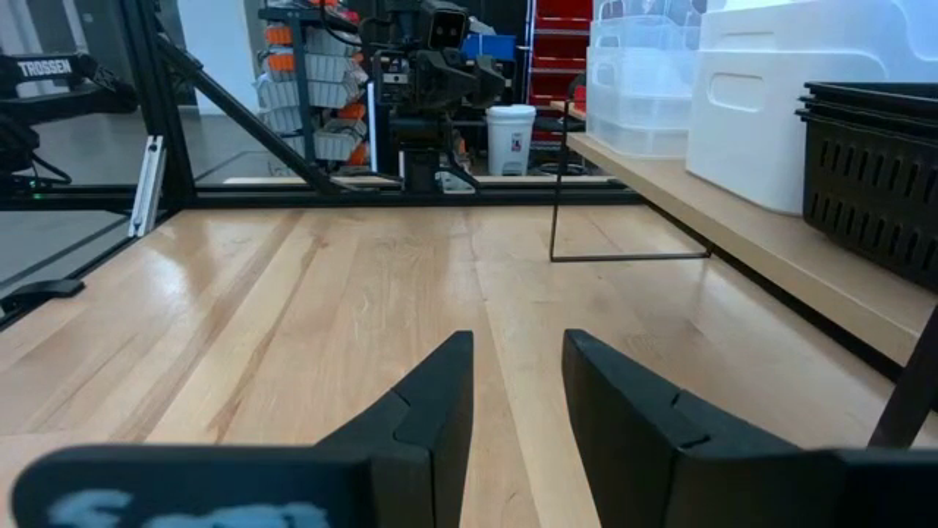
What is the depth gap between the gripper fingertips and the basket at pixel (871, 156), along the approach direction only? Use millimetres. 105 millimetres
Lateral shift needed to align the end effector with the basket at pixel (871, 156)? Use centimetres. right: 15.6 centimetres
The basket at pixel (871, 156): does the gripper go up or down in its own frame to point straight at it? up
